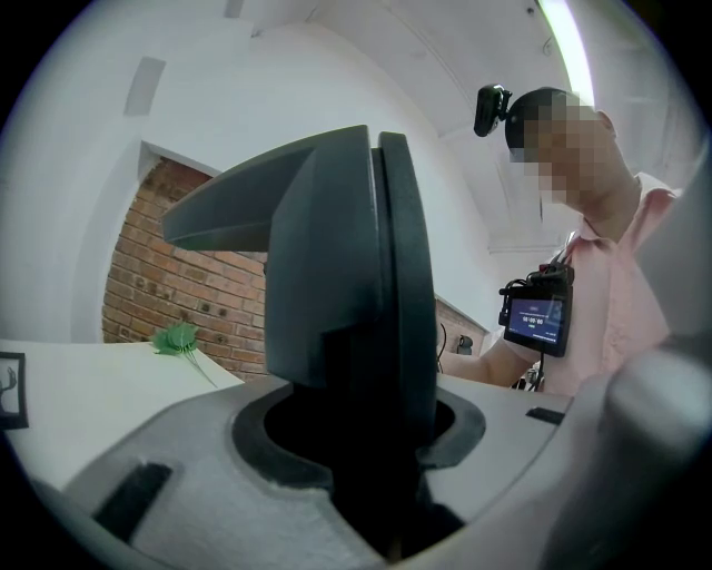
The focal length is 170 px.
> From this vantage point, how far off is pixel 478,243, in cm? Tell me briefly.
The z-distance from the camera to pixel 478,243 is 215.2cm.
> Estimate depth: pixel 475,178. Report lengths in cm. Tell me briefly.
From the viewpoint of this photo, pixel 475,178 is 173.6cm away.
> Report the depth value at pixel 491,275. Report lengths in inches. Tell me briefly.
Relative to the camera, pixel 491,275 sits at a depth of 105.9in.
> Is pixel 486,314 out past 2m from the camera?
Yes.
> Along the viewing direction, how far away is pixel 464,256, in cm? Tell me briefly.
The z-distance from the camera to pixel 464,256 is 181.3cm.
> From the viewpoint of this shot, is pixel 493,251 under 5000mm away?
Yes.
